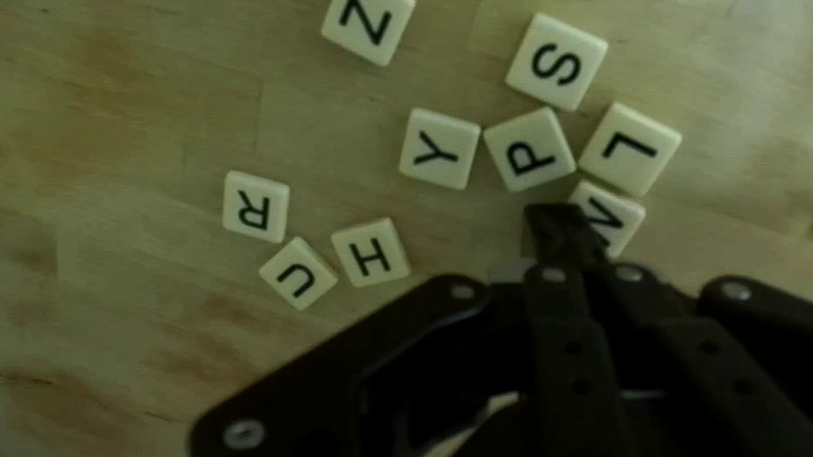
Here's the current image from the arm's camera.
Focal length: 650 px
How wide should I open the fingers to get around the block seen at (558, 57), in centimetres?
Approximately 1.9 centimeters

How wide is the tile seen at (531, 154) where the fingers would close on it, in centimetres?
Approximately 1.9 centimeters

Estimate depth: the tile seen at (531, 154). (Unit: centimetres)
Approximately 16.6 centimeters

